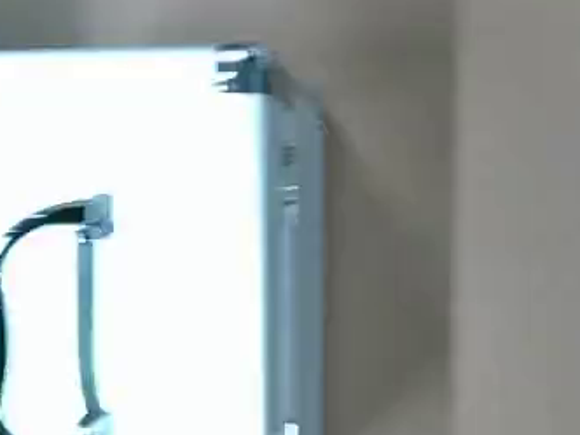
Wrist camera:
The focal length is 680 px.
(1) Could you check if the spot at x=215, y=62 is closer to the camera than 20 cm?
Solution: No
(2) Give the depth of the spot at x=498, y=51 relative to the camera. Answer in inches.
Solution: About 16.4 in from the camera.
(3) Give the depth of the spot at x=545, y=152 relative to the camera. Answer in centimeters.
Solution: Approximately 41.2 cm.
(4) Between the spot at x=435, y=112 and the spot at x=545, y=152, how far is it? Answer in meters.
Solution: The distance is about 0.072 m.
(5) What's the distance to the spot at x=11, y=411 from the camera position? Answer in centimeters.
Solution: Its depth is about 30.2 cm.
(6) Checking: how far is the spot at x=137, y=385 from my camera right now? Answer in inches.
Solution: Depth: 11.7 in.
